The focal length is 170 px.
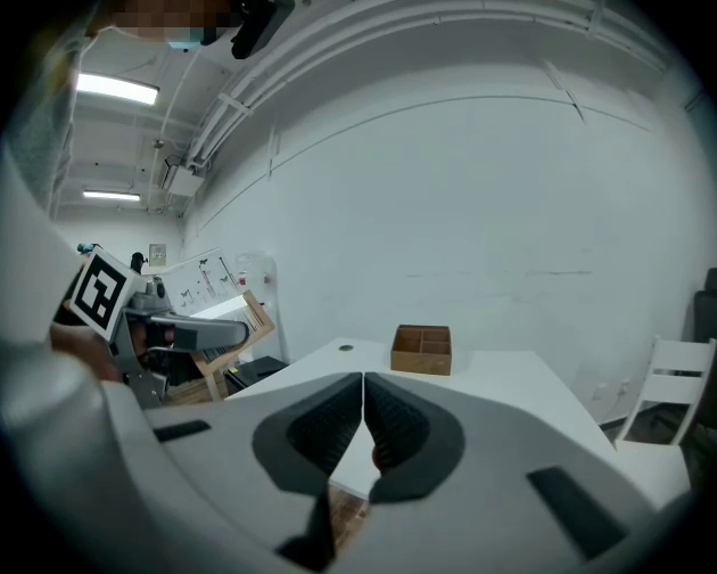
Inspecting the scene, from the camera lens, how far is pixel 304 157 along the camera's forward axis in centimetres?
112.4

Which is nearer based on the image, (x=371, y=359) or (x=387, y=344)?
(x=371, y=359)

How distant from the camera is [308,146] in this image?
1101mm

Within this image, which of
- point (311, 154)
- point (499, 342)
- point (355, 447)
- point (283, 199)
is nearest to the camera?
point (355, 447)

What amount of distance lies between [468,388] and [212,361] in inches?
21.61

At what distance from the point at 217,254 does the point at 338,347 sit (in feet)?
2.022

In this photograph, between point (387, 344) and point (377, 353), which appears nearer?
point (377, 353)

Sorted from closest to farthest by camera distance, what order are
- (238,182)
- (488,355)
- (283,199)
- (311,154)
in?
(488,355)
(311,154)
(283,199)
(238,182)

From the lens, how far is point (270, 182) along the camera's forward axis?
1.316 metres

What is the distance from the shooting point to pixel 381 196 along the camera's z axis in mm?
884

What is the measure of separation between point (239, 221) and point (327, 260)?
1.321m

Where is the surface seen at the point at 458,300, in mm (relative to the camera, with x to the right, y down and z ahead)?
(474, 62, 751)

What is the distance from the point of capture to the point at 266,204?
1343mm

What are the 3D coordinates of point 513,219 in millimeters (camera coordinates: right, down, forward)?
(719, -316, 604)

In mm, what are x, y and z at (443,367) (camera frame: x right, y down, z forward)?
(254, 241, 458)

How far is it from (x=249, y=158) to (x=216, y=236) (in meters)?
1.119

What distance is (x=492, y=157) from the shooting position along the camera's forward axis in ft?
1.990

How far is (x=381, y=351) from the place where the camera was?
0.665 metres

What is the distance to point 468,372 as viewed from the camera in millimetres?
449

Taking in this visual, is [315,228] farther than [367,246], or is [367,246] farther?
[315,228]

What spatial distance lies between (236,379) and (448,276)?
127.8 centimetres

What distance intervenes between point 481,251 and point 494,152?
53.7 centimetres

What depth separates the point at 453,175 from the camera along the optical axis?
2.327 feet
